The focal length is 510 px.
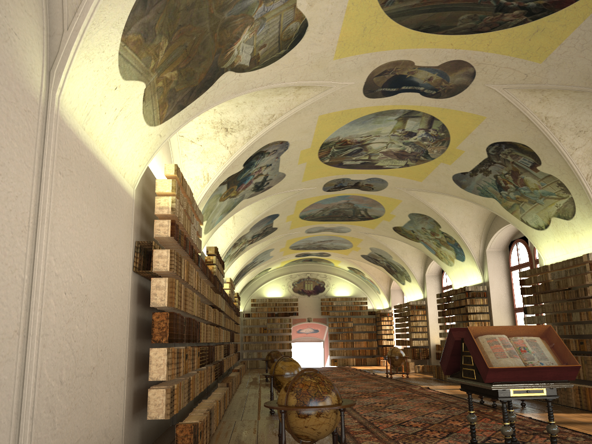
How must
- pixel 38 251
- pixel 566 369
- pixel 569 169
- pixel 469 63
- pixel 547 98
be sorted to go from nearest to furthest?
pixel 38 251
pixel 566 369
pixel 469 63
pixel 547 98
pixel 569 169

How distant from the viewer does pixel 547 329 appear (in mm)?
7338

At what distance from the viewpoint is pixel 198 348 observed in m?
11.4

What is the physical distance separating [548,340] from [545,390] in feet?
2.23

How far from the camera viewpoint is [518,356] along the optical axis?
685 centimetres

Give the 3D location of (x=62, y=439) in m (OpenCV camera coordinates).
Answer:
(-2.30, 2.04, 5.05)

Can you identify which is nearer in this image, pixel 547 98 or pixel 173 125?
pixel 173 125

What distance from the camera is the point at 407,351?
2895 cm

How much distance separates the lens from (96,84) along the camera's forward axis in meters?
5.67

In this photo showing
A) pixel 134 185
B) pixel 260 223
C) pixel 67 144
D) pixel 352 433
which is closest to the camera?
pixel 67 144

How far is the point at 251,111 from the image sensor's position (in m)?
11.4

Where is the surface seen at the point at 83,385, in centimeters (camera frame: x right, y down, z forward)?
(-234, 170, 566)

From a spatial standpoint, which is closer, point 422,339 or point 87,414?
point 87,414

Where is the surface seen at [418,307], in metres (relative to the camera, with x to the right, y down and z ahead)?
(6.75, 4.15, 28.17)

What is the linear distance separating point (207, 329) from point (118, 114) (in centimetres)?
794

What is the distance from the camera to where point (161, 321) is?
8077 millimetres

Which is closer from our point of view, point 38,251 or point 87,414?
point 38,251

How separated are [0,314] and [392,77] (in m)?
9.46

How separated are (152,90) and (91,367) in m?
3.70

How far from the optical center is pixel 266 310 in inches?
1442

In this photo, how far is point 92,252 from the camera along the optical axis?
5.97 meters

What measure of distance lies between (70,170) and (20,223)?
109 cm

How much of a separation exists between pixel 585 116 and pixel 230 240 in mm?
12750
